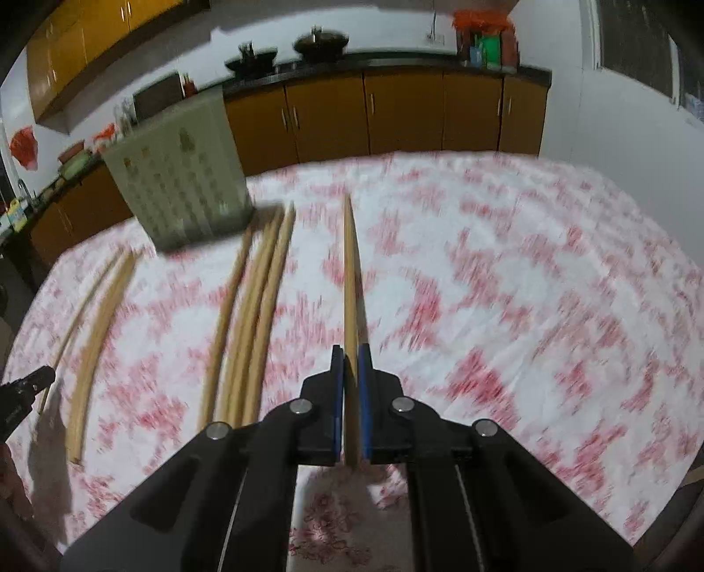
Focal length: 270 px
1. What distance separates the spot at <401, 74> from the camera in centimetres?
100.5 cm.
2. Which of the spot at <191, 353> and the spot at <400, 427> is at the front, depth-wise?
The spot at <400, 427>.
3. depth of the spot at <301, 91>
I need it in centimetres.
103.4 cm.
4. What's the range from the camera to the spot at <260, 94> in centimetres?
100.9 cm.
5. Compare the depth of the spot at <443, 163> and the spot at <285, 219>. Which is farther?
The spot at <443, 163>.
